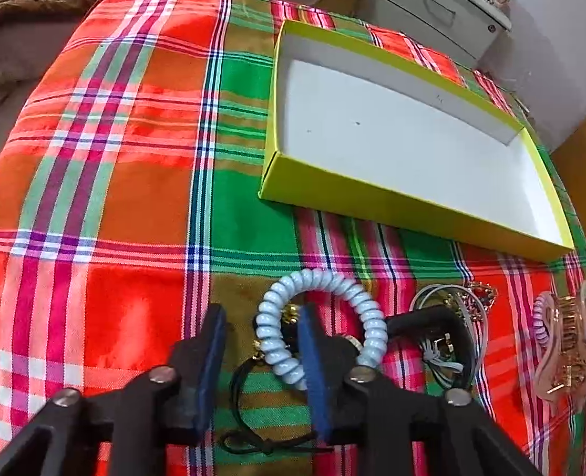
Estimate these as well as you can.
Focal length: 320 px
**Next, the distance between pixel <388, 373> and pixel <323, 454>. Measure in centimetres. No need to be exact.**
5 centimetres

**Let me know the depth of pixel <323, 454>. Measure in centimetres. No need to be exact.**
12 centimetres

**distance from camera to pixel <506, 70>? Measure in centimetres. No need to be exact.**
88 centimetres

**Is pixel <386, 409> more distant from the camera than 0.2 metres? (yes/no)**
No

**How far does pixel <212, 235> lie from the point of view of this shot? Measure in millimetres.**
144 millimetres

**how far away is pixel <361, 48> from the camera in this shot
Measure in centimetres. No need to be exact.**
23 centimetres

